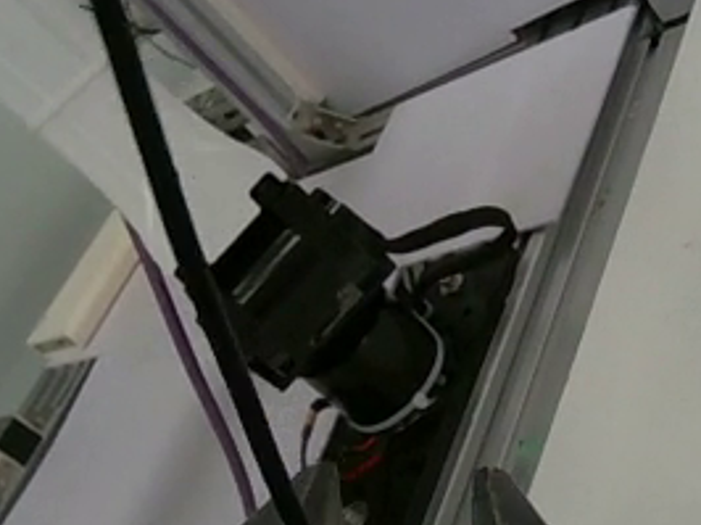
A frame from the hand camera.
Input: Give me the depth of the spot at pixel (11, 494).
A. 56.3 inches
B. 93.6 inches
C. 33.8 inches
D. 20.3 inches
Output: C
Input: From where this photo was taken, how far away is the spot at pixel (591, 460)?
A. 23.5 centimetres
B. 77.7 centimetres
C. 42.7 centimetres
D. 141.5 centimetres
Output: C
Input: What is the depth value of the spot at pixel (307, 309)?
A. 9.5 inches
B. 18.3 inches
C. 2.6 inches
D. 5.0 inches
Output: B
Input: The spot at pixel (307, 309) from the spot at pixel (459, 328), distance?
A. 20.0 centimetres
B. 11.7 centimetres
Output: B
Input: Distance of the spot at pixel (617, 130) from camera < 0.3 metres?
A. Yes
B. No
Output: B
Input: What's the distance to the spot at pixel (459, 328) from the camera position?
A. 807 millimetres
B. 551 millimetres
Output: B
